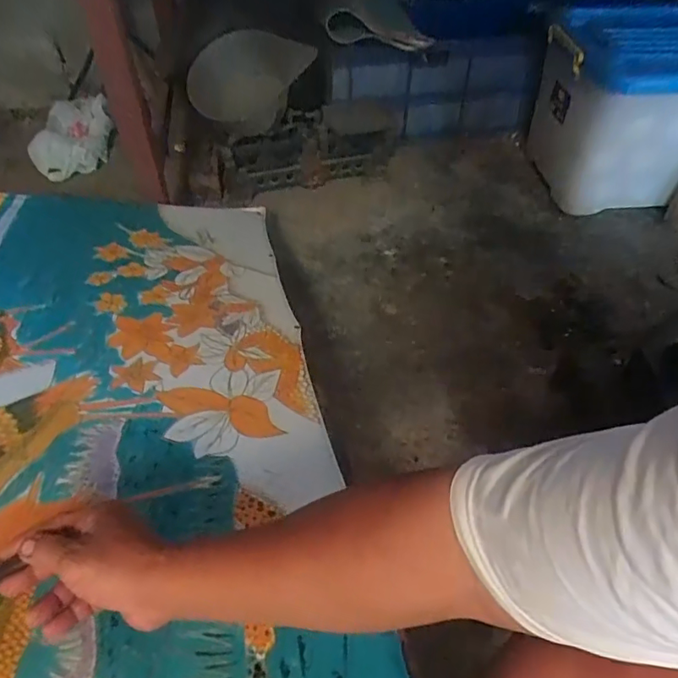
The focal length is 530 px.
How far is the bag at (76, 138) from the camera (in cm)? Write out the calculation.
Opposite edges: (62, 100), (62, 181)
Physical span: about 23.2 cm
Span in the image = 181 - 100 = 81 px
Distance from the camera = focal length * physical span / span in the image = 530 * 23.2 / 81 = 151.8 cm
